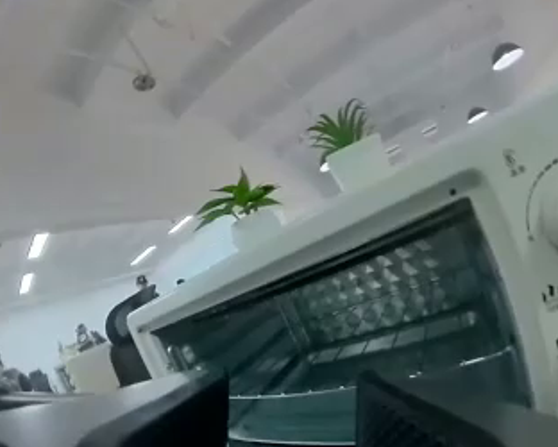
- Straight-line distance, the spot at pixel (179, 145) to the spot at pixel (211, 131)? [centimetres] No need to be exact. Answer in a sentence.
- The actual distance between the spot at pixel (179, 145) and the spot at pixel (211, 131) is close to 75 cm.
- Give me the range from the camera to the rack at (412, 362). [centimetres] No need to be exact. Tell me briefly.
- The depth of the rack at (412, 362) is 30 cm.
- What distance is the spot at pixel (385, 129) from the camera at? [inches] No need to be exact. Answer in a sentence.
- Looking through the camera, the spot at pixel (385, 129) is about 196 in away.
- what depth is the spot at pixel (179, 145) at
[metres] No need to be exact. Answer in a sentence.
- The camera is separated from the spot at pixel (179, 145) by 3.67 m.
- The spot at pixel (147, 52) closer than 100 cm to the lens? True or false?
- false
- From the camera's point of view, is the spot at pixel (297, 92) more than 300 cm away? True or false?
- true
